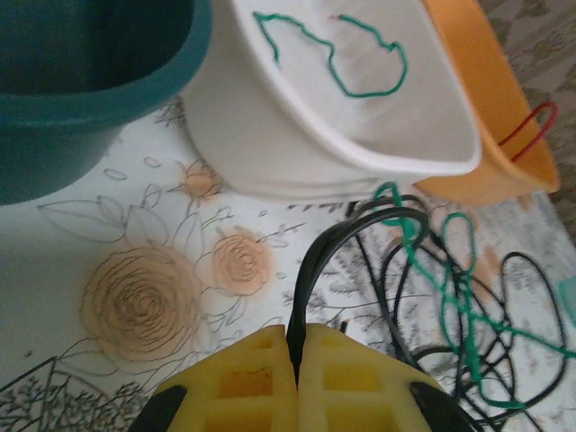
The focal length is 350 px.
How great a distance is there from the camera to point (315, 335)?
0.084 meters

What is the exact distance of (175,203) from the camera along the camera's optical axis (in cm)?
13.8

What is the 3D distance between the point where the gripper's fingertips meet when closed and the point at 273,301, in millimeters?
56

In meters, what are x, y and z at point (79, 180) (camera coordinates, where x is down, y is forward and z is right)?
(-0.012, 0.118, -0.072)

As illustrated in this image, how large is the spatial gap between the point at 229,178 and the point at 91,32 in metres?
0.075

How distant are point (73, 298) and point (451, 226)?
266mm

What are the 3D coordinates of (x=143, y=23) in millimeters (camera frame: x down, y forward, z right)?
(-59, 107, -45)

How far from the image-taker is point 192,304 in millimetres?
127

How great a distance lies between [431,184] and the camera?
0.826 ft

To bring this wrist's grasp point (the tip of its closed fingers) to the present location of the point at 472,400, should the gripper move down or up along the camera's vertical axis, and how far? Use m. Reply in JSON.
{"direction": "down", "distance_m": 0.076}

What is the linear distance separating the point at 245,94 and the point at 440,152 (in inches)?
5.24

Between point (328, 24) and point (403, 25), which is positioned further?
point (328, 24)

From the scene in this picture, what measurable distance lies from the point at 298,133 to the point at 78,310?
0.085 meters

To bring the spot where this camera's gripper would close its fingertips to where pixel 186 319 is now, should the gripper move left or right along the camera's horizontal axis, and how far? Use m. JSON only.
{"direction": "left", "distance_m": 0.039}

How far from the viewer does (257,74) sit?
0.324 feet

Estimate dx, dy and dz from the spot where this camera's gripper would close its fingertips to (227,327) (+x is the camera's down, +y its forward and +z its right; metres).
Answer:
(0.007, 0.039, -0.026)

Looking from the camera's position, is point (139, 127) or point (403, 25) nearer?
point (139, 127)

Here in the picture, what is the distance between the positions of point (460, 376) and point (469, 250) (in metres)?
0.114

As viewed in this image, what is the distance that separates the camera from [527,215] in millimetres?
425

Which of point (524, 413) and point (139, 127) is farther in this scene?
point (524, 413)

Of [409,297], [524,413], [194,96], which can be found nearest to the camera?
[194,96]

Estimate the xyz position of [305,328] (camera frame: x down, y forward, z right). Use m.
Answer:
(0.028, 0.086, 0.004)

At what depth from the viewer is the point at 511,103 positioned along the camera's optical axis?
332 mm

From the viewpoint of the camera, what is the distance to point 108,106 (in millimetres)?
63

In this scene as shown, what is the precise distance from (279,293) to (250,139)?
6.9 centimetres

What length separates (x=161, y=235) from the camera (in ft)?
0.425

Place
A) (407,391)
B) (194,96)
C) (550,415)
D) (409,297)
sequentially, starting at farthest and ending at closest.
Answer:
(550,415)
(409,297)
(194,96)
(407,391)
